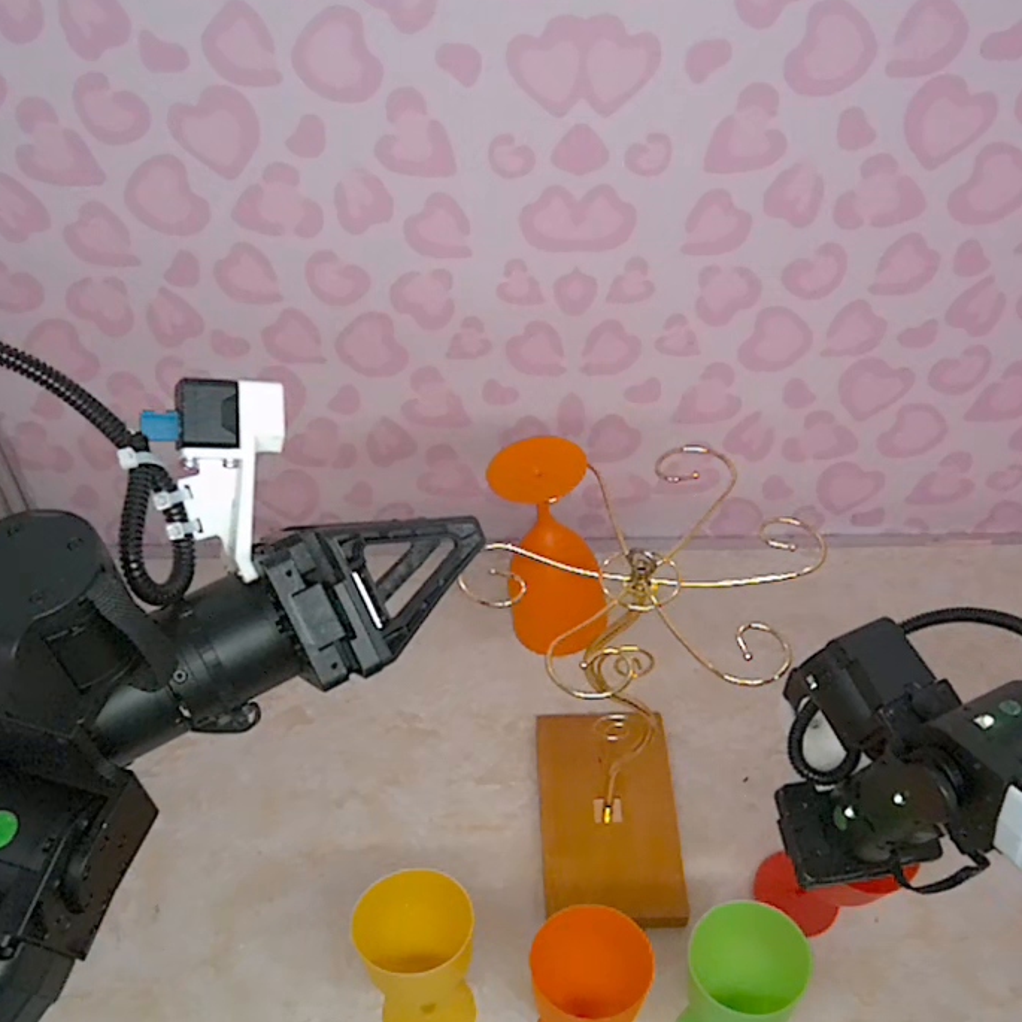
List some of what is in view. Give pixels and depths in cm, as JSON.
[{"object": "green wine glass", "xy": [751, 969], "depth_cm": 81.8}, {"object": "yellow wine glass", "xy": [415, 931], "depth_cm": 83.6}, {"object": "wooden rack base", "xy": [609, 840], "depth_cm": 99.0}, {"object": "gold wire glass rack", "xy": [604, 667], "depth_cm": 84.3}]
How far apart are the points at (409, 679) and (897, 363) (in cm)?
57.4
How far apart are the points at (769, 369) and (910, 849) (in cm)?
56.9
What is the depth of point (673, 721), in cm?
107.7
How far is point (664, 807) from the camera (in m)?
1.000
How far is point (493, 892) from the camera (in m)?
0.970
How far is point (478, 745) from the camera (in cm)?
106.0
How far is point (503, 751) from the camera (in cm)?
105.9
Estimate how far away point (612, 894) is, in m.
0.950
